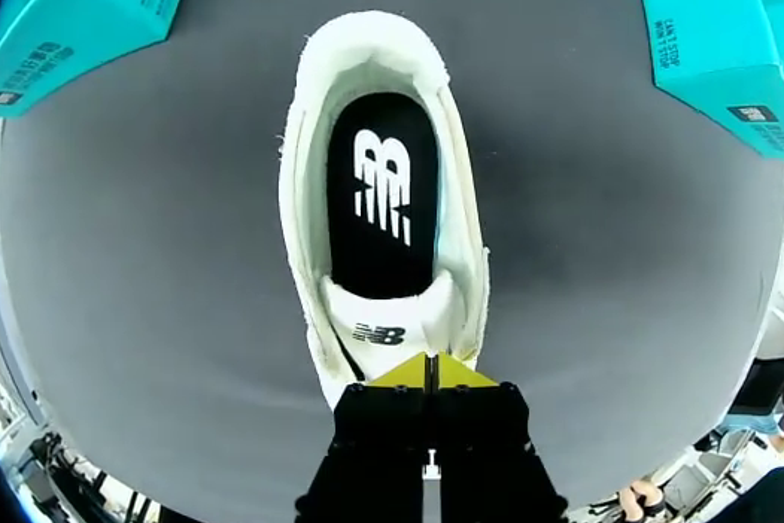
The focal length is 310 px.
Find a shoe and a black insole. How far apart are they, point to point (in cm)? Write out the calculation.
Shoe: at (388, 258), depth ≈ 16.3 cm
Black insole: at (380, 154), depth ≈ 15.1 cm
Gap across the image ≈ 5.3 cm
Depth gap = 16.3 − 15.1 = 1.2 cm
Straight-line distance = √(gap across the image² + depth gap²) = √(5.3² + 1.2²) = 5.4 cm
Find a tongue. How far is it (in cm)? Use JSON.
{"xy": [385, 333], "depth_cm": 11.6}
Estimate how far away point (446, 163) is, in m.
0.12
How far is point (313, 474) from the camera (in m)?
0.24
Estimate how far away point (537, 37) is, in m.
0.19
